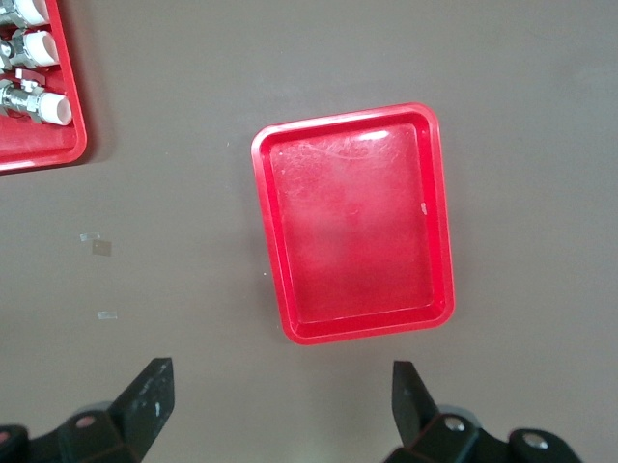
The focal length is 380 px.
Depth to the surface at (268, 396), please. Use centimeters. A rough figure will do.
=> It's 63 cm away.
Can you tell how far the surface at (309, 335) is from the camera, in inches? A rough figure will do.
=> Somewhere near 23 in.
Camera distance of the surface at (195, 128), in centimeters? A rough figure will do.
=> It's about 55 cm away.
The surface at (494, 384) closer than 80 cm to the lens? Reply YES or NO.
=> YES
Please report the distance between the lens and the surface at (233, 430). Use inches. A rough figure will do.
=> It's roughly 25 in from the lens.
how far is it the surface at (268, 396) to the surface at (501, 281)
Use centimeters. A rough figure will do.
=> Estimated: 42 cm.
